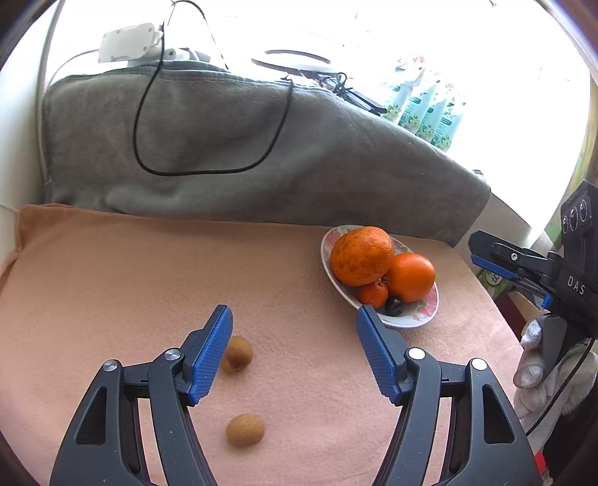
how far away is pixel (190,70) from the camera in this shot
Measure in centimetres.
Around 15.4 centimetres
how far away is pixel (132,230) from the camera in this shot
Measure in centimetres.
Around 23.6 centimetres
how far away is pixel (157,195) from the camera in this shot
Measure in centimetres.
Around 24.0 centimetres
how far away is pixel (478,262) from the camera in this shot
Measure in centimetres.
Around 12.9 centimetres
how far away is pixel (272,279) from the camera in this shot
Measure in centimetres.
Around 25.3 centimetres
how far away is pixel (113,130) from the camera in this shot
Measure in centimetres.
Around 17.7 centimetres
